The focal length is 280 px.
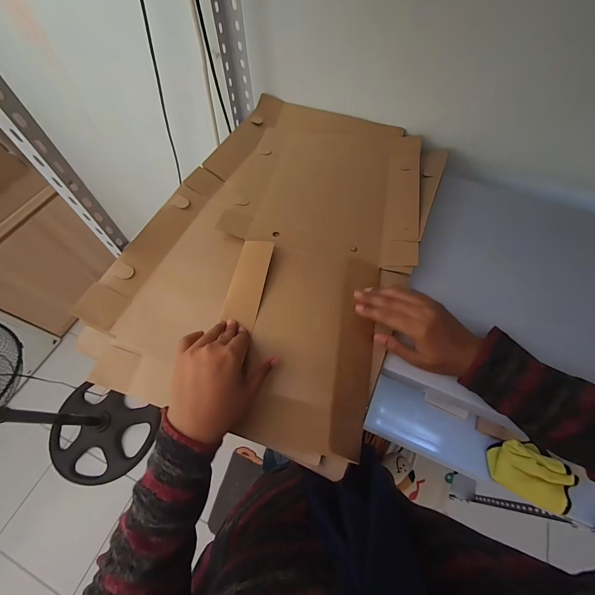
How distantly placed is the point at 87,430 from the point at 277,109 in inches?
58.18

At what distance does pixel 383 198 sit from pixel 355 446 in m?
0.374

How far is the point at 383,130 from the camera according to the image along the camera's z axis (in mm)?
542

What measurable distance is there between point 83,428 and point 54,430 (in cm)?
15.9

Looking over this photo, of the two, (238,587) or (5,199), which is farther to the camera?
(5,199)

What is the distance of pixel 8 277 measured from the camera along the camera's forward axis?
117.7 cm

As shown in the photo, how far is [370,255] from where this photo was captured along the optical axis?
41.0 cm

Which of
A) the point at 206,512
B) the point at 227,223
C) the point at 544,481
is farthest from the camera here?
the point at 206,512

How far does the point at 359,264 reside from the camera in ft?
1.318

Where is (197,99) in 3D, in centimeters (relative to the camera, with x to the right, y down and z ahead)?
(-25.3, -50.3, 71.7)

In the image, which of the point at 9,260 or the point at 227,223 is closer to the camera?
the point at 227,223

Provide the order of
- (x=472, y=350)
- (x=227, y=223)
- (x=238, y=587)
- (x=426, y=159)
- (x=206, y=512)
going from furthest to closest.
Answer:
(x=206, y=512) > (x=426, y=159) > (x=227, y=223) > (x=472, y=350) > (x=238, y=587)

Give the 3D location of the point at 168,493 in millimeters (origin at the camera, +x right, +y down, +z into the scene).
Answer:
(-107, 163, 232)

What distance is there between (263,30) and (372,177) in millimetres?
334

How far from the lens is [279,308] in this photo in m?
0.366

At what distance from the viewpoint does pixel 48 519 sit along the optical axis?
1156 mm

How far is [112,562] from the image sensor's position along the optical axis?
23.7 centimetres

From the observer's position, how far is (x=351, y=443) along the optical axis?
28.2 cm

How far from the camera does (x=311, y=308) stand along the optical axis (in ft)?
1.177

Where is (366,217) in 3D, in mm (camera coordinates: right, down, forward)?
(111, -127, 450)

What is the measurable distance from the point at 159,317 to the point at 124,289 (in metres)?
0.061

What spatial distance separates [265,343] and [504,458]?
0.627 metres

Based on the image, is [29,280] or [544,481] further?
[29,280]
